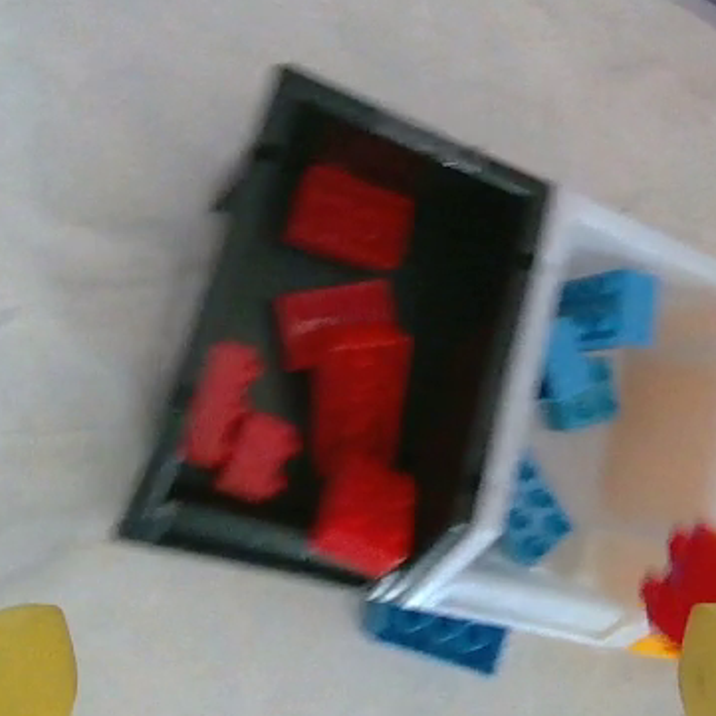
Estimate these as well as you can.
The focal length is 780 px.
If the robot was trying to centre the black bin seen at (482, 310), did its aim overshoot to the left?
Yes.
Does hugging the left side of the frame give more or less clearance from the white bin seen at (671, 449) than hugging the right side?
More.
